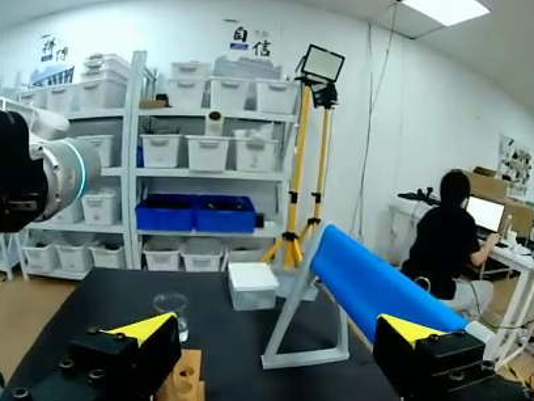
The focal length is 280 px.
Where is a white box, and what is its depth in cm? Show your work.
Location: (208, 150)
Edges: (208, 136), (208, 171)
Size in pixels = 171 - 136 = 35 px
Physical size ~ 22.5 cm
Depth = focal length * physical size / size in pixels = 280 * 22.5 / 35 = 180.0 cm
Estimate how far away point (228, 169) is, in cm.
187.7
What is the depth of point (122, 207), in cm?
188.4
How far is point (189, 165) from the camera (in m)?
1.899
